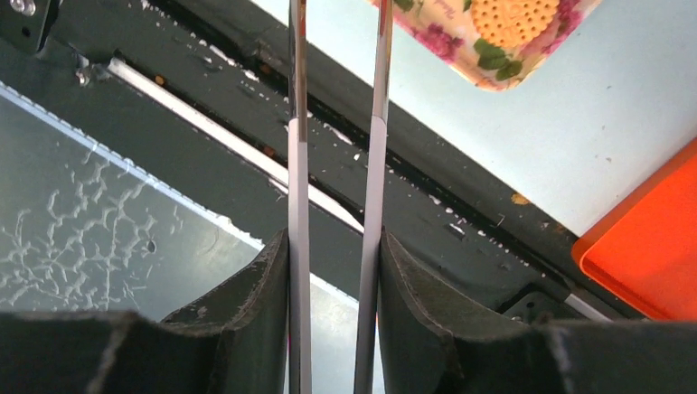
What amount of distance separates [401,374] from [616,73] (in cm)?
25.9

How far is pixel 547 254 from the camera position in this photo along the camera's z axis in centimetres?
32.4

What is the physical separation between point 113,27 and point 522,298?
37.7cm

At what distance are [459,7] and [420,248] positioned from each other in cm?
17.8

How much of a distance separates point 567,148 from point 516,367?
27.8 cm

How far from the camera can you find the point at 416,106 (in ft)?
0.888

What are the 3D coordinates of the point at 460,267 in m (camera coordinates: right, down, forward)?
(0.093, 0.058, 0.326)

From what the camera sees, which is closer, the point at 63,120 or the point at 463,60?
the point at 463,60

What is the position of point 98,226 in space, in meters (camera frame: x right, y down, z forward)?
(-0.221, 0.026, 0.338)

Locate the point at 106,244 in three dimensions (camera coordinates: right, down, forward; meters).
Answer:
(-0.220, 0.043, 0.347)

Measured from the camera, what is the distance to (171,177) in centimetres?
30.9

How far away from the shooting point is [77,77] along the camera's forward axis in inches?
10.88

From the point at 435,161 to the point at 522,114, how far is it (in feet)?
0.218

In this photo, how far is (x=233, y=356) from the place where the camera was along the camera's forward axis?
0.174 ft

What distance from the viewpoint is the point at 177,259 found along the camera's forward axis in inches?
13.66

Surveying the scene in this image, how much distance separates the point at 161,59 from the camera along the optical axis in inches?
10.62

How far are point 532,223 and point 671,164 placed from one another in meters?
0.096

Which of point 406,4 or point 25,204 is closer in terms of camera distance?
point 406,4

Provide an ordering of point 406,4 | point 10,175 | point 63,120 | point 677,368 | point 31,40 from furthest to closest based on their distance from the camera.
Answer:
1. point 10,175
2. point 63,120
3. point 31,40
4. point 406,4
5. point 677,368

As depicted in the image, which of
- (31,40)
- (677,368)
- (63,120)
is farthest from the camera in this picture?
(63,120)

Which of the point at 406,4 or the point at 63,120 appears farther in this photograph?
the point at 63,120

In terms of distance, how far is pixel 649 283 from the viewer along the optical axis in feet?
1.044

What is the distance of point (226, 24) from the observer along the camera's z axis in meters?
0.261
